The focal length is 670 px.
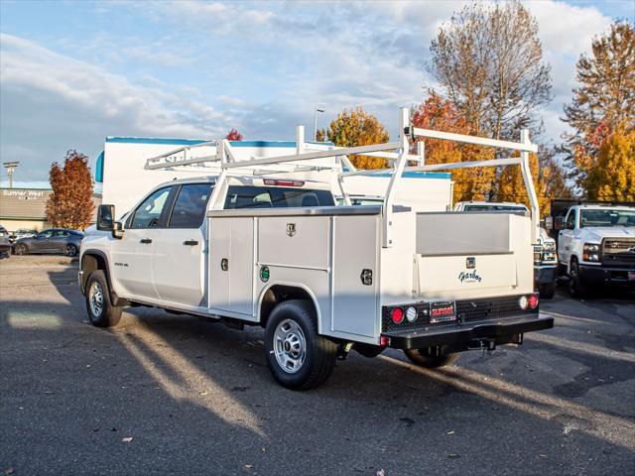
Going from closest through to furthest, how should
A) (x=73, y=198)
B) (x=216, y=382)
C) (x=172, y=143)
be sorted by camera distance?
1. (x=216, y=382)
2. (x=172, y=143)
3. (x=73, y=198)

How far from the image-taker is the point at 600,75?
1379 inches

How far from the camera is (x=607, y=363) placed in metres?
7.60

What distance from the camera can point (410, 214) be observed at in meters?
5.45

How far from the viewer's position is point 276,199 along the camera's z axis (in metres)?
7.62

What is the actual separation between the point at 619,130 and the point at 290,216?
27.2 meters

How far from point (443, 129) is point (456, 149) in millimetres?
3264

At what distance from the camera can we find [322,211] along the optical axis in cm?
569

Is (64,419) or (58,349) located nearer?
(64,419)

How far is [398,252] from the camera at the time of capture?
5.37 metres

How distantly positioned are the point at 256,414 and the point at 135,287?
3.68m

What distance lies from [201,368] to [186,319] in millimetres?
3365

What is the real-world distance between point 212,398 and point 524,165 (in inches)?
140

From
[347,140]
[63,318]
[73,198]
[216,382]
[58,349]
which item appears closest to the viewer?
[216,382]

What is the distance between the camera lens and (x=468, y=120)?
3184 cm

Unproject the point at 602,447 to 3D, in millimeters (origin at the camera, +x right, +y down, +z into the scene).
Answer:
(2021, 1487, 4754)

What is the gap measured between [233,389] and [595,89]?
3407 centimetres

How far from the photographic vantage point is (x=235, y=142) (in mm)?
19375

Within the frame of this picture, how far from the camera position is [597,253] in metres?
13.3

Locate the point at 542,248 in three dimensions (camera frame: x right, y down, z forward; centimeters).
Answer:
(426, 20, 1272)

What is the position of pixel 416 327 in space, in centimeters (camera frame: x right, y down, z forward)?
(80, 73, 546)

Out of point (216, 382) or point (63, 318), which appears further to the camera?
point (63, 318)

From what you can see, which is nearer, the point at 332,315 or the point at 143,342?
the point at 332,315
